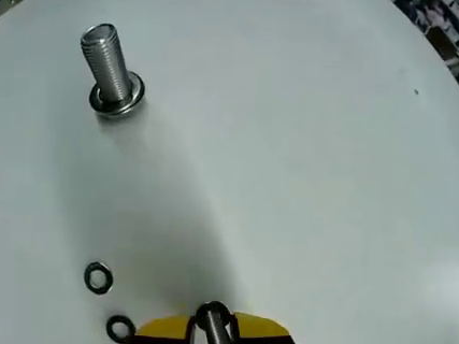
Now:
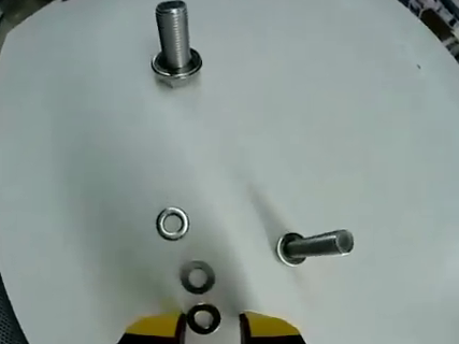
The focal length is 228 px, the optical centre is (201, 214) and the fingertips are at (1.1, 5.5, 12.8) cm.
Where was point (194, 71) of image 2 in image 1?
[134, 103]
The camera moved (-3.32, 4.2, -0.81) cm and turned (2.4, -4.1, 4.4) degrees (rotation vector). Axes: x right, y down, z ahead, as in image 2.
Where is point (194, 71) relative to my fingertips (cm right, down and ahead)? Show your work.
Same point in image 1: (134, 103)
Lens distortion: too large to triangulate
Depth ≈ 14.0 cm
Right of the camera ≈ -0.5 cm
Down from the camera ≈ -10.3 cm
From the fingertips = (right, down, depth) - fingertips = (-0.5, -10.3, 14.0) - (1.1, 5.5, 12.8) = (-1.6, -15.8, 1.2) cm
If I closed now, would that point be between the fingertips? no
